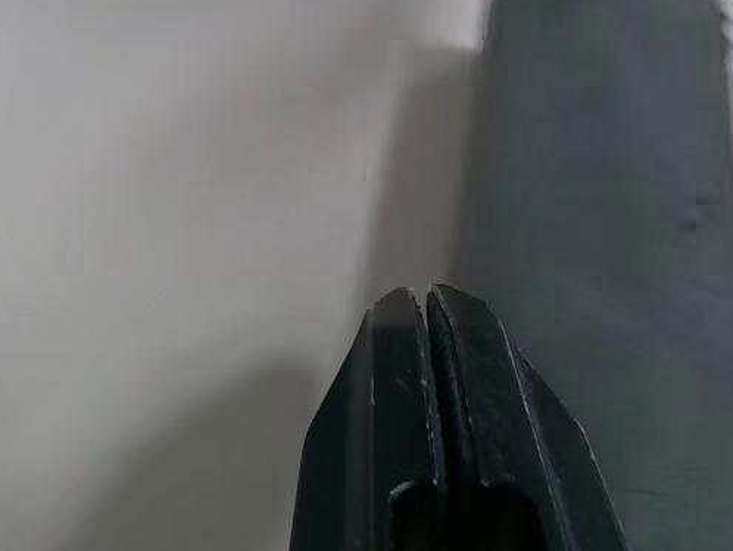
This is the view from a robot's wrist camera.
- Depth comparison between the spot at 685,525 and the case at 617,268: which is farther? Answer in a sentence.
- Of the spot at 685,525 and the case at 617,268, the one farther from the camera is the case at 617,268.
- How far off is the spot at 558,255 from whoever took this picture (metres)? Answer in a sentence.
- Looking through the camera, the spot at 558,255 is about 0.108 metres away.
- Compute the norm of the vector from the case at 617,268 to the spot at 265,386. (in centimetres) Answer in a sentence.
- The distance of the case at 617,268 from the spot at 265,386 is about 6.9 centimetres.
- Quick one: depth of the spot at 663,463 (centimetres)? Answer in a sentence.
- Measured from the camera, the spot at 663,463 is 9.0 centimetres away.
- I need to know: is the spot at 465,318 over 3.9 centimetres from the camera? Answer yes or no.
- yes
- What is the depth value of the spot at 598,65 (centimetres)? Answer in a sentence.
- The spot at 598,65 has a depth from the camera of 12.7 centimetres.
